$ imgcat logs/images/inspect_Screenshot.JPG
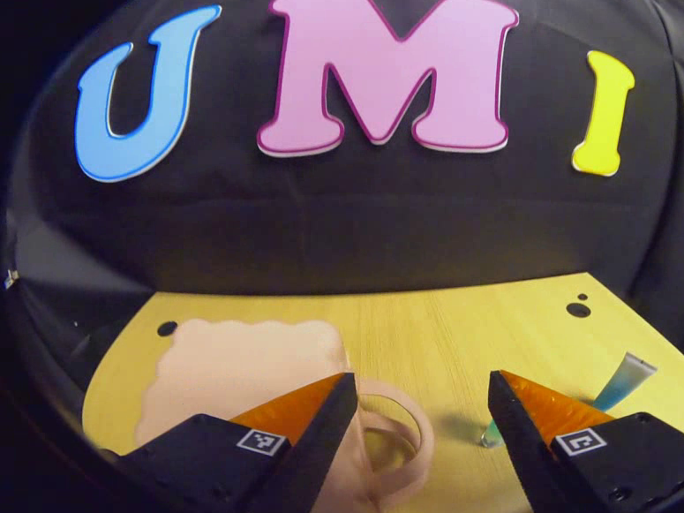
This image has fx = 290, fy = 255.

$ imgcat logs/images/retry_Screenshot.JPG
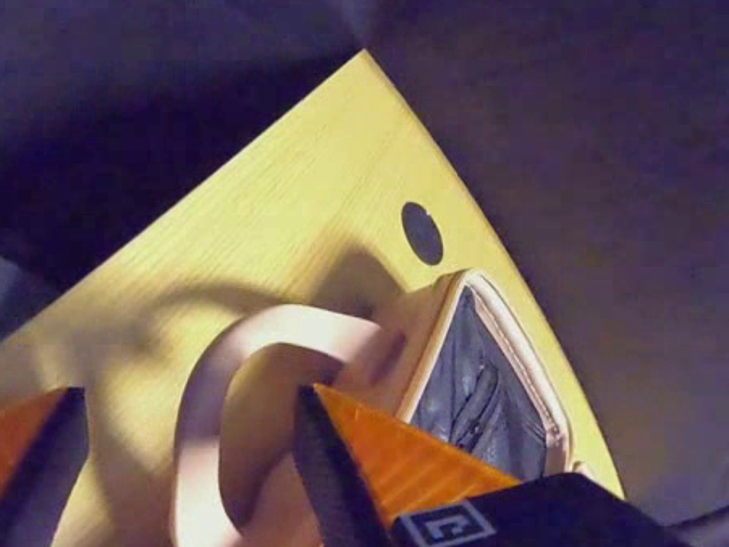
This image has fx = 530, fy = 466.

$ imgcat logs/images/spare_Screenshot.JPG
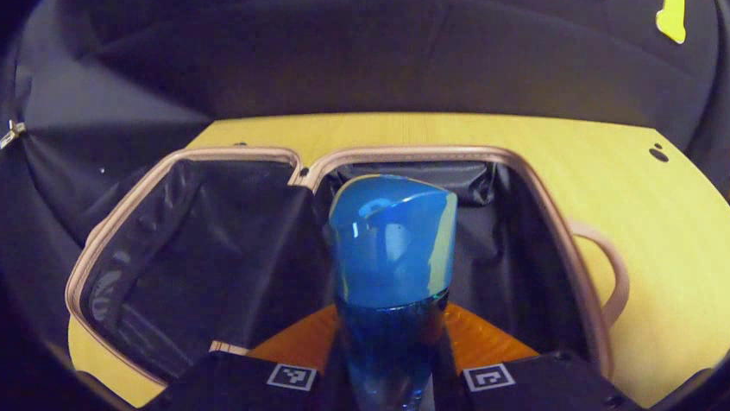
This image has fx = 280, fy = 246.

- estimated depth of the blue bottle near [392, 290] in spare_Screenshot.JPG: 0.099 m
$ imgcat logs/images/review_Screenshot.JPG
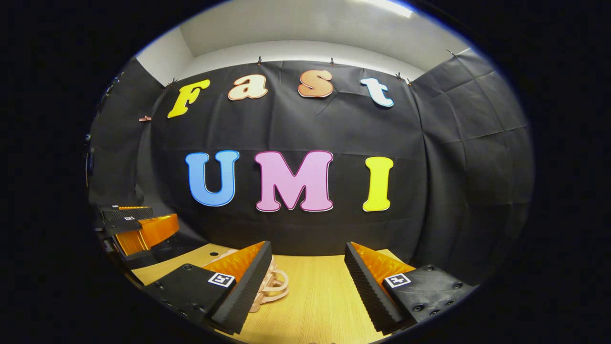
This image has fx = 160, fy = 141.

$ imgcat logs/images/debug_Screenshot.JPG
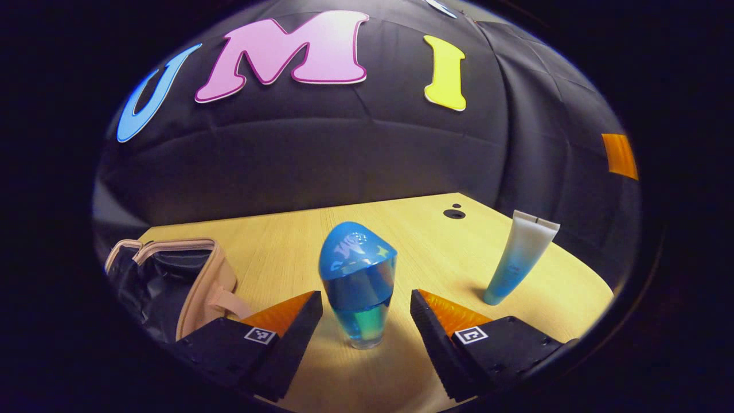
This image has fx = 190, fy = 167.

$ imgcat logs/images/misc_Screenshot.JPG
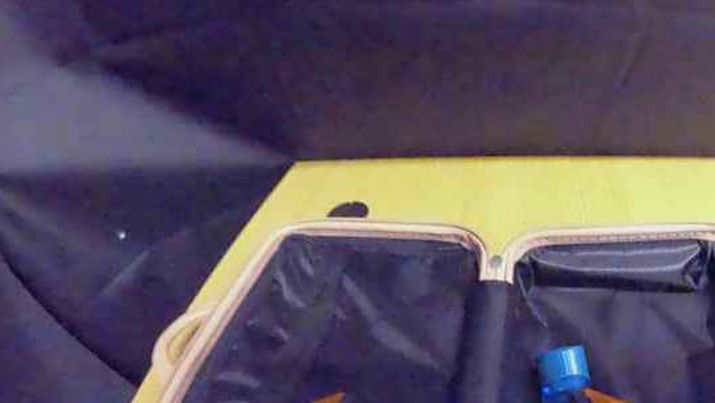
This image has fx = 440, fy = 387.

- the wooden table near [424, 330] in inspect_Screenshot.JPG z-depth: 0.464 m
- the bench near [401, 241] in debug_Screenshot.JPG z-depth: 0.320 m
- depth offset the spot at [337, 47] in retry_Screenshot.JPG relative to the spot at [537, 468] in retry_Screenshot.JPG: 0.070 m
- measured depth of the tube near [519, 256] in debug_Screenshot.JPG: 0.123 m
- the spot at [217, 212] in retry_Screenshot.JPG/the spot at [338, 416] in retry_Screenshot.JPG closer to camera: the spot at [338, 416] in retry_Screenshot.JPG
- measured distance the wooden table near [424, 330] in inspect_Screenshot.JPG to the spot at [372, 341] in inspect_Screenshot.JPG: 0.094 m
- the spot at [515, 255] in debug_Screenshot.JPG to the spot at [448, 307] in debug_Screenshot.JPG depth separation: 0.027 m
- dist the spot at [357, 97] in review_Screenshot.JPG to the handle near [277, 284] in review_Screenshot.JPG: 1.102 m
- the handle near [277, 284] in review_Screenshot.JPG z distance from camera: 0.429 m
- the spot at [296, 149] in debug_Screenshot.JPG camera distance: 0.345 m
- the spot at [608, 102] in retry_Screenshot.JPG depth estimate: 0.343 m
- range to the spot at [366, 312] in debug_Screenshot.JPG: 0.088 m
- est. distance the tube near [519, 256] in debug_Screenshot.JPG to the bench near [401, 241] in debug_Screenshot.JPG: 0.213 m
